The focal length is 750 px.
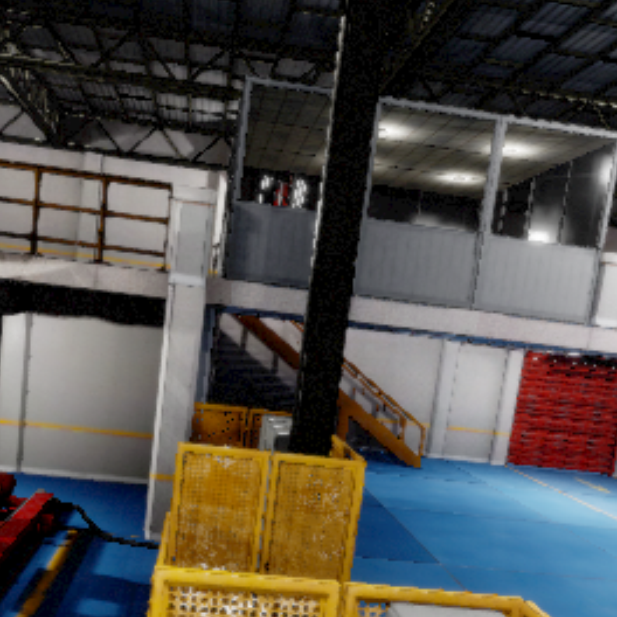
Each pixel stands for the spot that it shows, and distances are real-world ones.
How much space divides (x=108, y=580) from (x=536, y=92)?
13266mm

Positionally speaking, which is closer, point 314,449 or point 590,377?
point 314,449

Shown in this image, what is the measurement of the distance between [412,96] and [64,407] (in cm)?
1064

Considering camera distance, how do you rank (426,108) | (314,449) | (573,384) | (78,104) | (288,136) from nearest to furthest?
(314,449) → (426,108) → (288,136) → (78,104) → (573,384)

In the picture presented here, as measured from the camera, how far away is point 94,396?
1501 cm

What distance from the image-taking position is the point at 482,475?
2199cm

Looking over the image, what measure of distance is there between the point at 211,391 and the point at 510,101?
11.6m

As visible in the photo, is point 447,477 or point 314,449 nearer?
point 314,449

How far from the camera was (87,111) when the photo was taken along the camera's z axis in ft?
75.8

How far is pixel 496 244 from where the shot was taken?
12.5 m

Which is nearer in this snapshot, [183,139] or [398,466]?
[398,466]

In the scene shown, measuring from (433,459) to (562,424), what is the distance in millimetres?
4619

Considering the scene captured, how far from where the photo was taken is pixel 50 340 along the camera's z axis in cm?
1492

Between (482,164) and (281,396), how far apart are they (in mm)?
10879

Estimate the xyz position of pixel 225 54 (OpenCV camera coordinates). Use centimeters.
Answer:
(-185, -523, 1728)

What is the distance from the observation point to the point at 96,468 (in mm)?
14970

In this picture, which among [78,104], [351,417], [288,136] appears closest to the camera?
[288,136]

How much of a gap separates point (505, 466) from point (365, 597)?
2206 cm

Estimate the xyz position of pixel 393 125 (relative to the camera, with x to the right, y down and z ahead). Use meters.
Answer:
(1.38, -2.91, 13.44)

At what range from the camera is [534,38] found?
14.6m

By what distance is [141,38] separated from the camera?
1663 cm

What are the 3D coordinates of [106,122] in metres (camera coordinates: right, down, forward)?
(-6.07, -5.27, 23.26)

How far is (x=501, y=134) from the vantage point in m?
12.6
